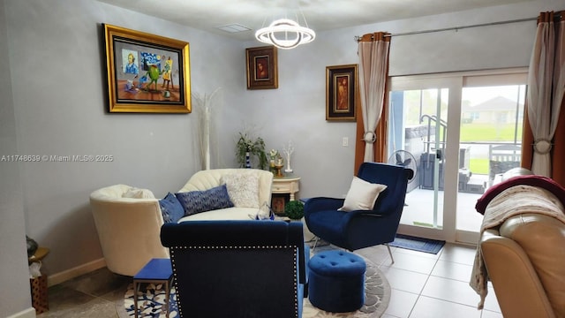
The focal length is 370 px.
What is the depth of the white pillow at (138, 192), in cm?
325.4
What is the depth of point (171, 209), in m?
3.522
